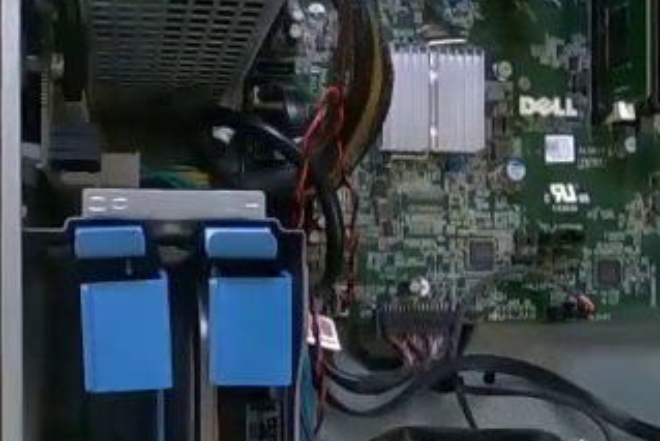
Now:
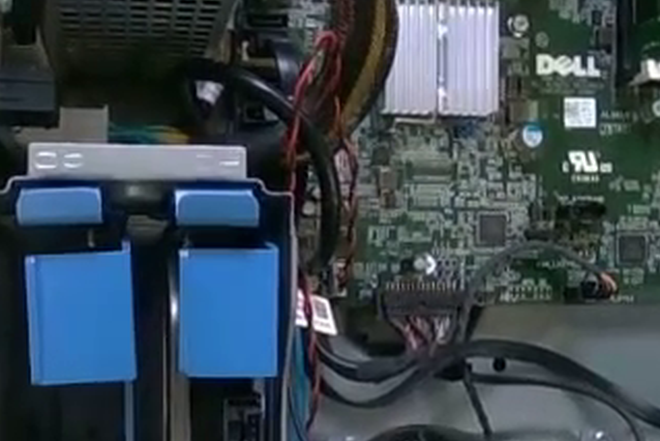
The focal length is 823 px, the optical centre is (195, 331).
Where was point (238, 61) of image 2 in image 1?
[250, 104]
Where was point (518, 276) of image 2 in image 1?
[505, 297]
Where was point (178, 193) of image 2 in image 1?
[208, 230]
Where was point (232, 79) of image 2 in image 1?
[247, 126]
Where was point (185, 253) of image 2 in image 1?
[214, 281]
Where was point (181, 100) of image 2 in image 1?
[197, 140]
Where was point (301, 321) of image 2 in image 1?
[310, 339]
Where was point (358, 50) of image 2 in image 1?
[359, 100]
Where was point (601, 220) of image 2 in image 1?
[579, 246]
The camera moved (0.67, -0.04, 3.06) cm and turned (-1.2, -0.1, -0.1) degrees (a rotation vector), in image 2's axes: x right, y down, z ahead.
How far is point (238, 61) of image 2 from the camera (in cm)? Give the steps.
Match in image 1: (250, 104)
Lens distortion: small
With the camera's turn undone = (250, 104) rotated by (1.2, 0.1, 0.1) degrees = (252, 85)
Disparity in y = 85 - 61 = 24 px
Pixels from centre = 85 - 331 = -246 px
Depth = (focal length * move down - pixels from centre * move ahead) / disparity = (823 * (-0.04) - (-246) * 3.06) / 24 = (-32.92 - (-752.76)) / 24 = 719.84 / 24 = 30.0 cm
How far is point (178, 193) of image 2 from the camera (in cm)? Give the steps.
Match in image 1: (208, 230)
Lens distortion: small
With the camera's turn undone = (208, 230) rotated by (1.2, 0.1, 0.1) degrees = (210, 212)
Disparity in x = 210 - 178 = 32 px
Pixels from centre = 210 - 195 = 15 px
Depth = (focal length * move right - pixels from centre * move ahead) / disparity = (823 * 0.67 - 15 * 3.06) / 32 = (551.41 - 45.9) / 32 = 505.51 / 32 = 15.8 cm
